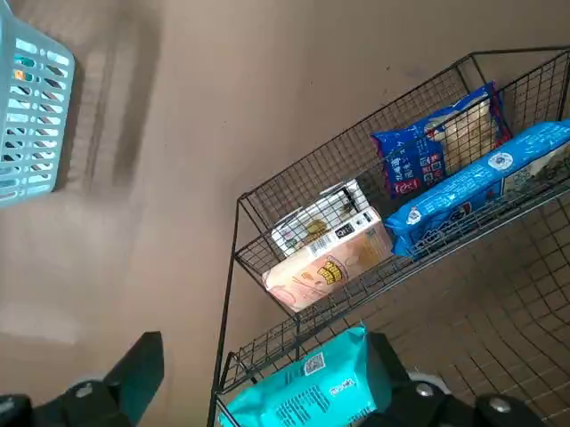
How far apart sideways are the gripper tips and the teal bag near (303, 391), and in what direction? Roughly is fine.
Right 2 centimeters
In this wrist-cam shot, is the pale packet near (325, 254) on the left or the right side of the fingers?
Right
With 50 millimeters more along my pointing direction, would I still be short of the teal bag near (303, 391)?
Yes
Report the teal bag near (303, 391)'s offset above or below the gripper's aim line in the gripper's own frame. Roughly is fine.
Down 7 centimeters
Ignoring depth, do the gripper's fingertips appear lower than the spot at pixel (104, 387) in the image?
No
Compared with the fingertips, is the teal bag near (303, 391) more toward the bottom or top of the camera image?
Bottom
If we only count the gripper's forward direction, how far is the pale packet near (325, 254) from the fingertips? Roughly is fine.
24 centimeters
